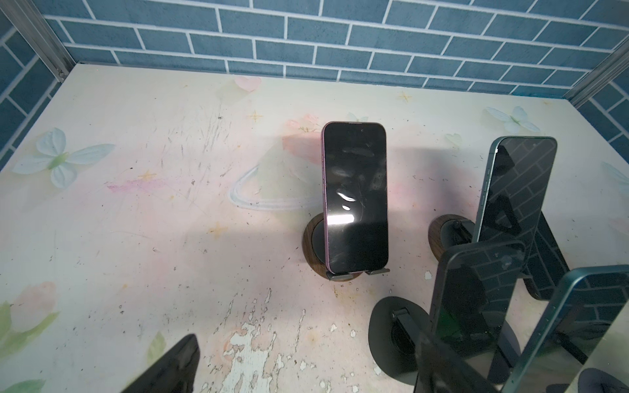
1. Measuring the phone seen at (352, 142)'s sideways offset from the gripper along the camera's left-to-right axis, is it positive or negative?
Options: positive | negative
positive
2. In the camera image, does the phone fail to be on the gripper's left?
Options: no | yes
yes
